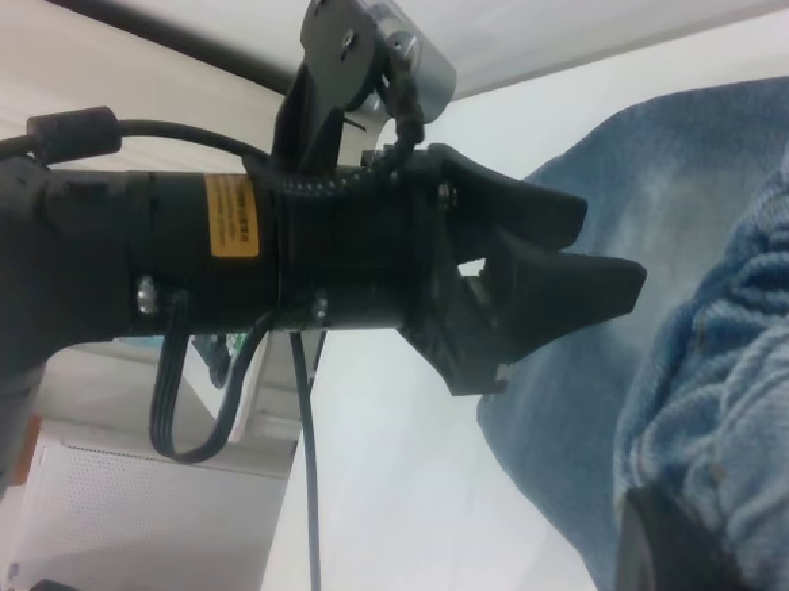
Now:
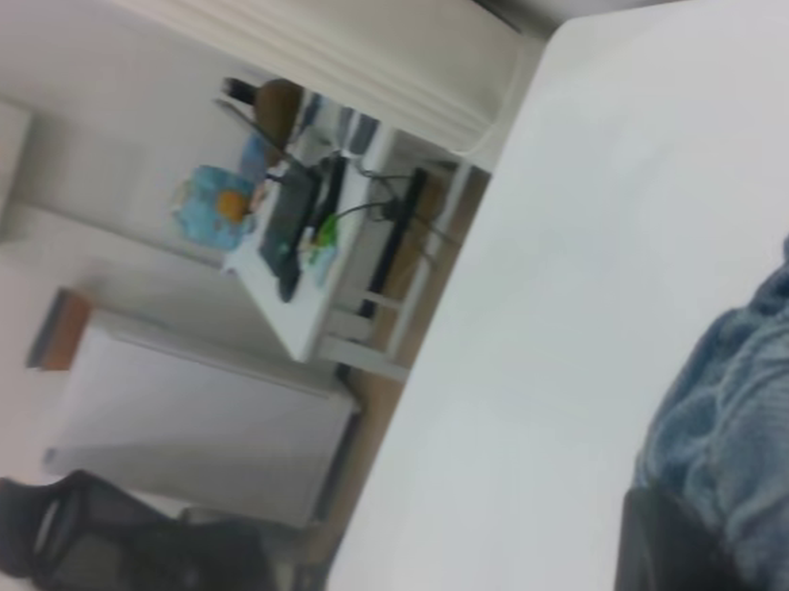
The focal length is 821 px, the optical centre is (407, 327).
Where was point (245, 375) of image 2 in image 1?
[199, 464]
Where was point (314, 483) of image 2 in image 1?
hidden
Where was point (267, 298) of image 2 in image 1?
[204, 386]
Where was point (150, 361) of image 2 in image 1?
[104, 464]
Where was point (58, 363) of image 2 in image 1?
[13, 478]
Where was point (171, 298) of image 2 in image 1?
[118, 399]
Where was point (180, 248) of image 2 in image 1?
[123, 350]
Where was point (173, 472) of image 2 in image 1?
[139, 571]
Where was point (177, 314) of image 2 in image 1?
[127, 414]
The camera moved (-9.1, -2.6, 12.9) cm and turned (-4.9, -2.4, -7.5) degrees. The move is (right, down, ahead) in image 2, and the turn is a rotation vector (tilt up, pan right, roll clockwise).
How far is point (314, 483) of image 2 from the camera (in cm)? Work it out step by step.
Same point in image 1: hidden, so can't triangulate
Depth ≈ 303.9 cm
